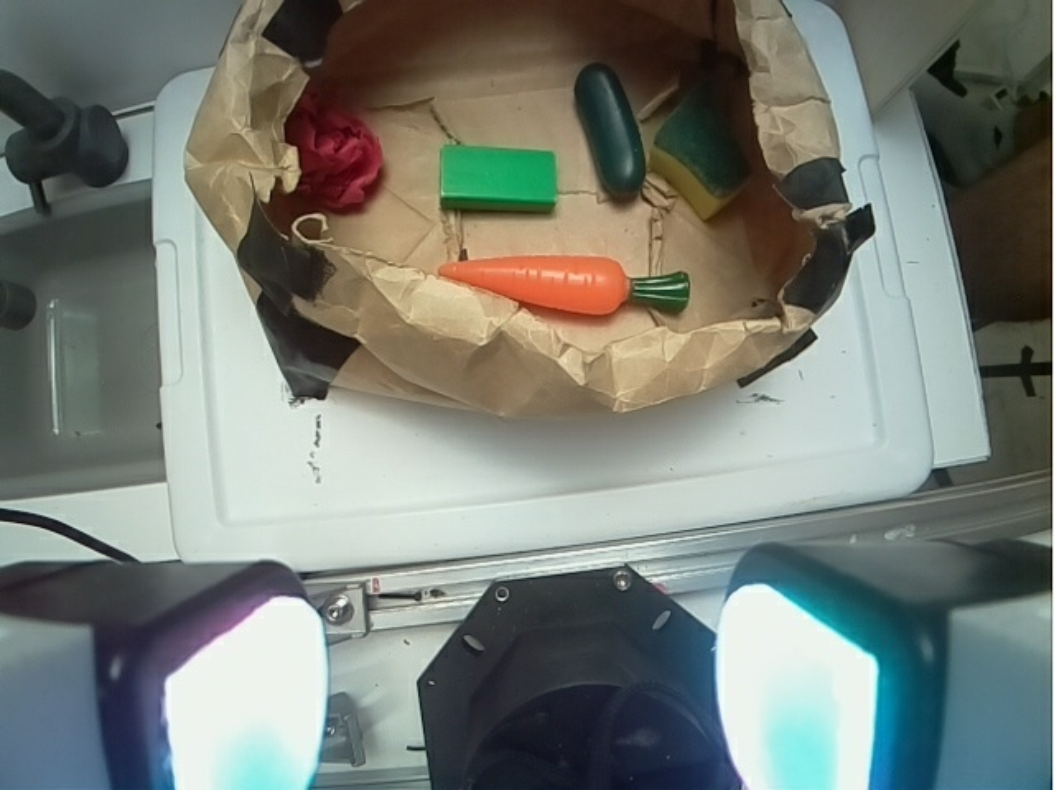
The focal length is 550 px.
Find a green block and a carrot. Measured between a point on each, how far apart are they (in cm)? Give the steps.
Green block: pixel (496, 180), depth ~ 28.3 cm
Carrot: pixel (554, 283), depth ~ 27.5 cm
Gap across the image ~ 6.4 cm
Depth gap = 28.3 - 27.5 = 0.8 cm
Distance = sqrt(gap across the image**2 + depth gap**2) = sqrt(6.4**2 + 0.8**2) = 6.4 cm
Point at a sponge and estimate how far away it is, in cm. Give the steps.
Position in the image: (704, 148)
Edge pixels: (667, 114), (742, 183)
Apparent size = sqrt((742 - 667)**2 + (183 - 114)**2) = 102 px
Physical size ~ 5.3 cm
Depth = focal length * physical size / apparent size = 550 * 5.3 / 102 = 28.6 cm
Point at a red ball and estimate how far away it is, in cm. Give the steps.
Position in the image: (336, 157)
Edge pixels: (303, 194), (356, 116)
Apparent size = sqrt((356 - 303)**2 + (194 - 116)**2) = 94 px
Physical size ~ 5.0 cm
Depth = focal length * physical size / apparent size = 550 * 5.0 / 94 = 29.3 cm
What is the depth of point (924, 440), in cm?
28.0
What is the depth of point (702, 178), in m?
0.268
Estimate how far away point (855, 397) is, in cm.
28.3
